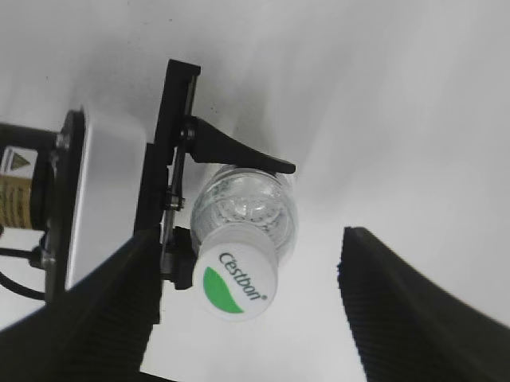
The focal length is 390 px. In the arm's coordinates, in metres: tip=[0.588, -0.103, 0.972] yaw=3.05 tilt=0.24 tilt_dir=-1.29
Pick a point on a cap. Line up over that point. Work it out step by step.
Cap: pixel (236, 279)
Spot straight below the gripper: (258, 227)
Gap right in the image ≈ -0.008 m
Gap up in the image ≈ -0.016 m
Image right, in the arm's axes = (cos(yaw), sin(yaw)) = (cos(3.05), sin(3.05)) = (-0.996, 0.091)
Image up, in the arm's axes = (-sin(yaw), cos(yaw)) = (-0.091, -0.996)
Move = gap right × image right + gap up × image up = -0.008 × (-0.996, 0.091) + (-0.016) × (-0.091, -0.996) = (0.009, 0.015) m
Goal = tip + move = (0.588, -0.103) + (0.009, 0.015) = (0.597, -0.088) m
Length of the move = √(0.009² + 0.015²) = 0.017 m
Lined up already (within 0.02 m)? 0.017 < 0.02, so yes
